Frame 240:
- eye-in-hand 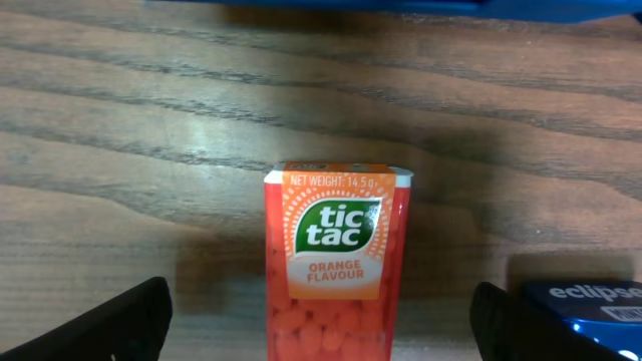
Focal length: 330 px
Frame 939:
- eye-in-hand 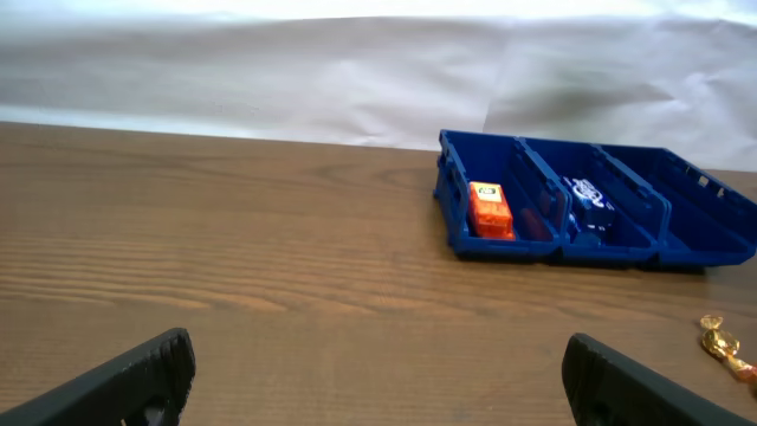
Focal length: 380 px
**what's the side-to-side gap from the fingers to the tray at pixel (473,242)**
Right 3.3 in

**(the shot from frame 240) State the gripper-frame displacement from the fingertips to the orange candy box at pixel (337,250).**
Right 0.2 in; up 0.8 in; back 0.0 in

